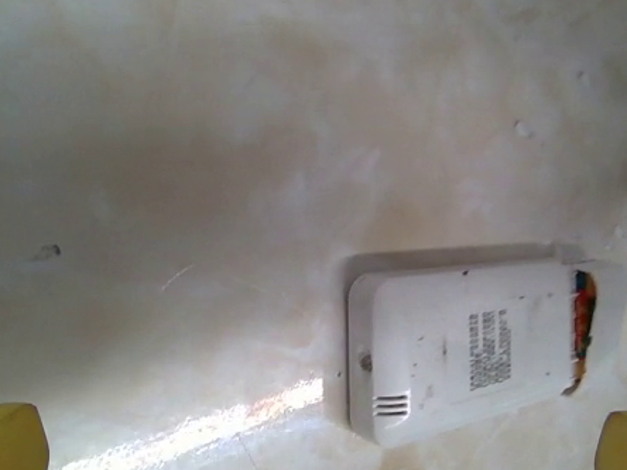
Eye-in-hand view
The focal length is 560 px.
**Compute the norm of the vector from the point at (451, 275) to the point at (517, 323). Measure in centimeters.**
3.5

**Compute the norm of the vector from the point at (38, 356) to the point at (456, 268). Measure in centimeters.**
12.8

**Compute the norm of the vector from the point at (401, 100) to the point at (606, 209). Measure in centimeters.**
12.9

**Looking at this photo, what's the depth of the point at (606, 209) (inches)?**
10.0

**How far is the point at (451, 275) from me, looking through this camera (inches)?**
7.2

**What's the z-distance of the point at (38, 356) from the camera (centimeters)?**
13.1

